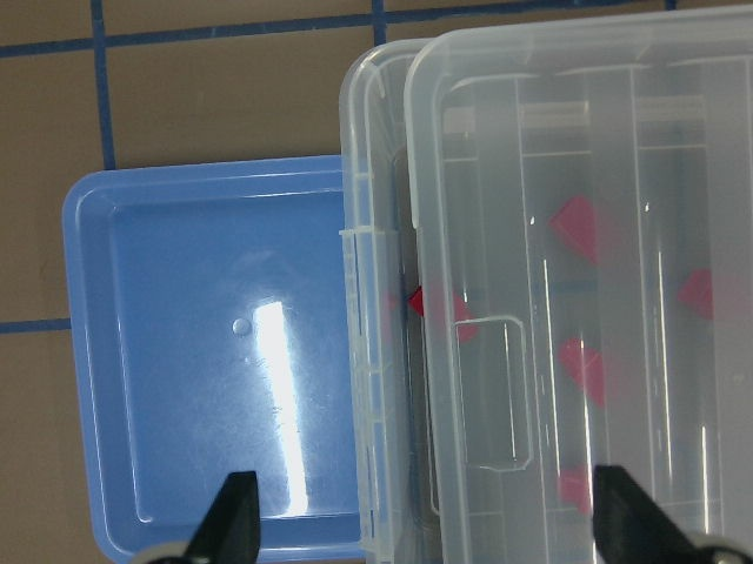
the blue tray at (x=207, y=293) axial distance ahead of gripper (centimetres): 31.3
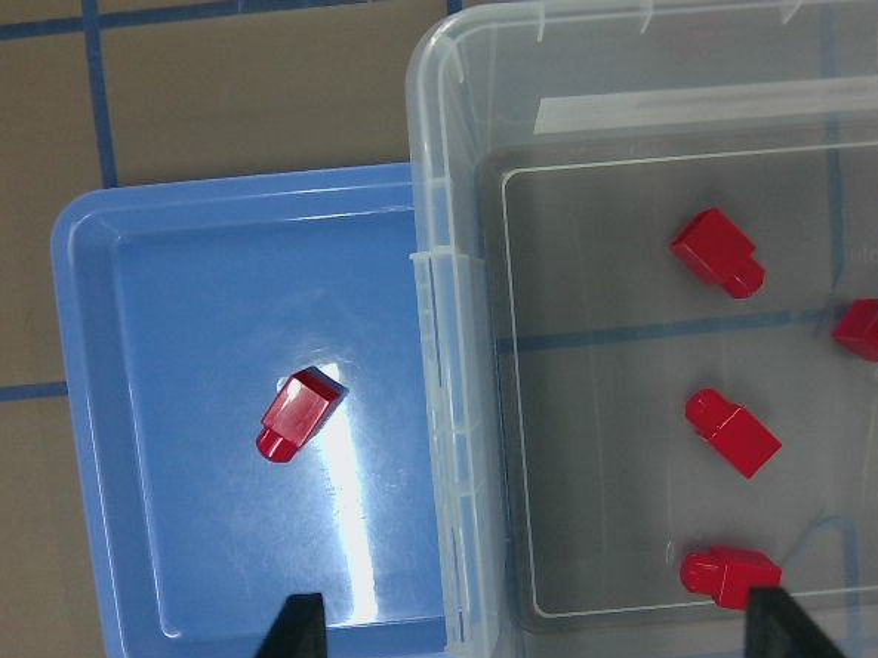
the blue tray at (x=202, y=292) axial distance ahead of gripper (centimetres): 30.8
